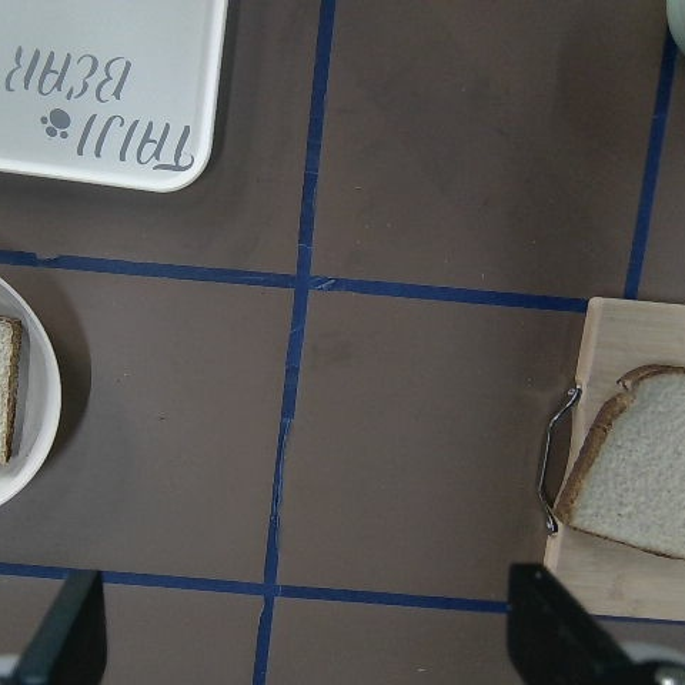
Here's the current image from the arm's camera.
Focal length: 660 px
**Question:** To align with the stationary gripper, must the bread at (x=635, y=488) move right? True or false?
**Answer:** False

**Question:** Based on this photo, does the dark brown crust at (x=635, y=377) appear right of the end effector? True or false?
**Answer:** True

**Question:** To drag the bread across to the dark brown crust, does it go up or down in the image?
**Answer:** Up

